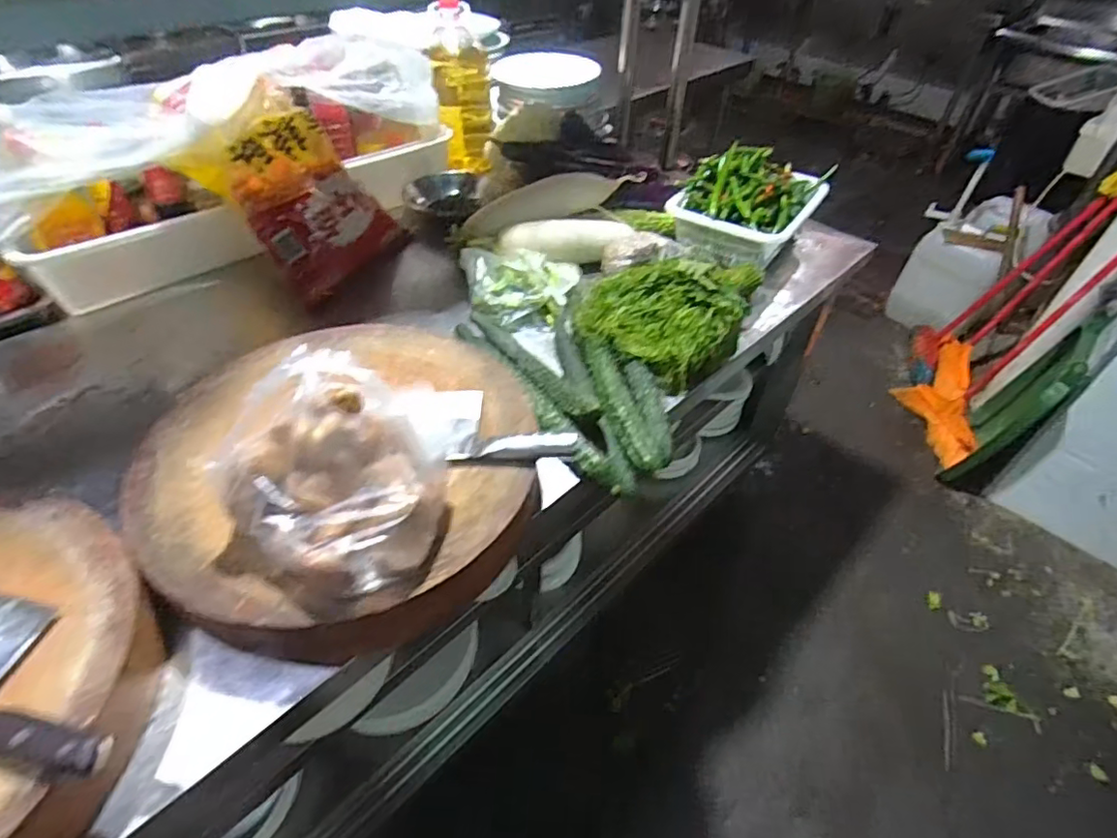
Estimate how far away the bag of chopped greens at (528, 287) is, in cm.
97.3
